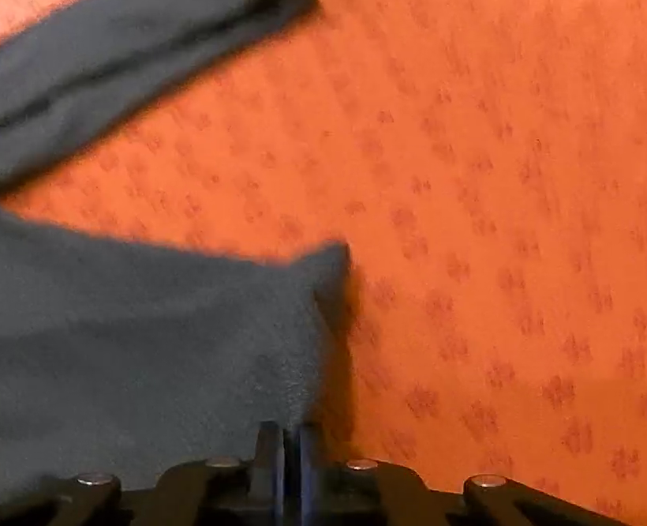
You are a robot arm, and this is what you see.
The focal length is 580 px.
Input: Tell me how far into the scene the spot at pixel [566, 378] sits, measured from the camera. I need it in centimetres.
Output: ~19 cm.
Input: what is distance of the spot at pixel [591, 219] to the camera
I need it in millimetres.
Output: ~223 mm.
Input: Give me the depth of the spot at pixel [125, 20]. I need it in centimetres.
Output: ~37 cm.
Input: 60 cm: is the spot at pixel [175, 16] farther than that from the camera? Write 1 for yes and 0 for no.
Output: 0
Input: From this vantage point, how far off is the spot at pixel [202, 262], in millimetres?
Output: ~243 mm.
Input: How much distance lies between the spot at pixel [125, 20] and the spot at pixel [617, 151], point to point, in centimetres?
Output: ~32 cm.
